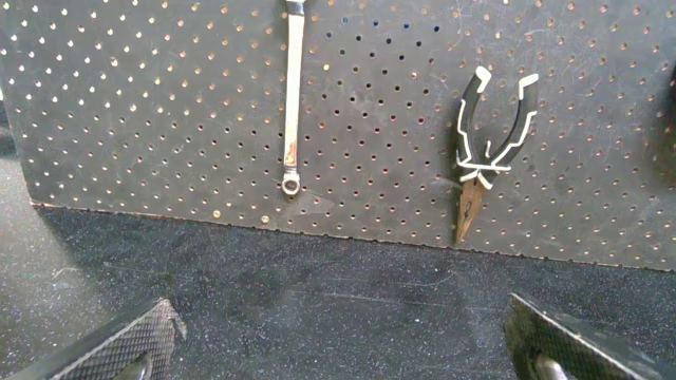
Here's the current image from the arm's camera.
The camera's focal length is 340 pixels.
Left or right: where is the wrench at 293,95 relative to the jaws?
Left
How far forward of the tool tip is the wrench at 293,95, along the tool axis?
24.3 centimetres
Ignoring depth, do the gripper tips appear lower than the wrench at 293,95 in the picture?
Yes
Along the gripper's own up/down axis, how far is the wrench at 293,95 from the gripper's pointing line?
Up 1.3 centimetres
